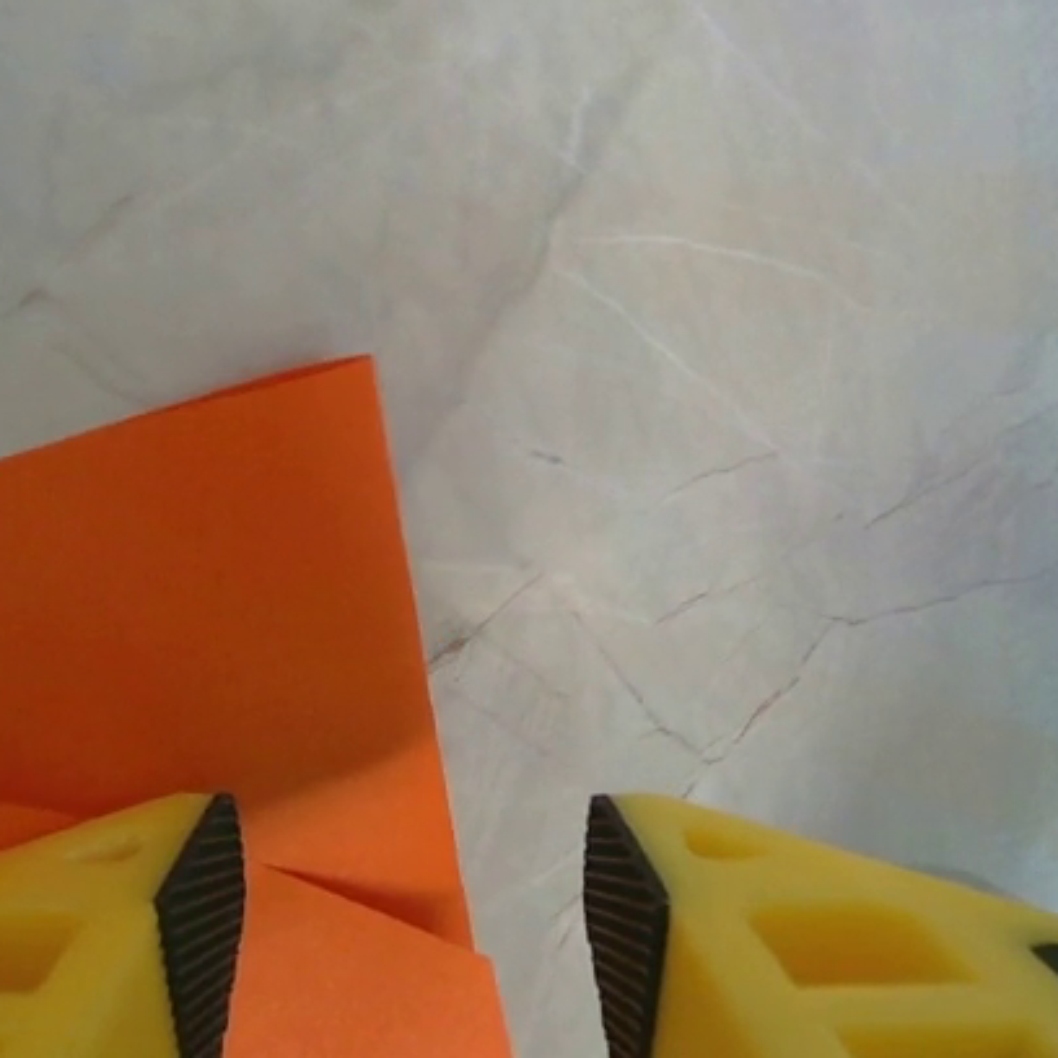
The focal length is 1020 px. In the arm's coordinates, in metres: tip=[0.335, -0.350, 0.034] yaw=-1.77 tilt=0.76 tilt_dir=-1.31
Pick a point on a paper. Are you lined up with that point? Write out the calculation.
Paper: pixel (154, 605)
Going straight down, the gripper lands at: (335, 800)
Gap right in the image ≈ -0.019 m
Gap up in the image ≈ 0.024 m
Image right, in the arm's axes = (cos(yaw), sin(yaw)) = (cos(-1.77), sin(-1.77)) = (-0.198, -0.980)
Image up, in the arm's axes = (-sin(yaw), cos(yaw)) = (0.980, -0.198)
Move = gap right × image right + gap up × image up = -0.019 × (-0.198, -0.980) + 0.024 × (0.980, -0.198) = (0.027, 0.014) m
New position = tip + move = (0.335, -0.350) + (0.027, 0.014) = (0.362, -0.336) m
Length of the move = √(0.027² + 0.014²) = 0.030 m
Lined up (within 0.02 m)? 0.030 ≥ 0.02, so no
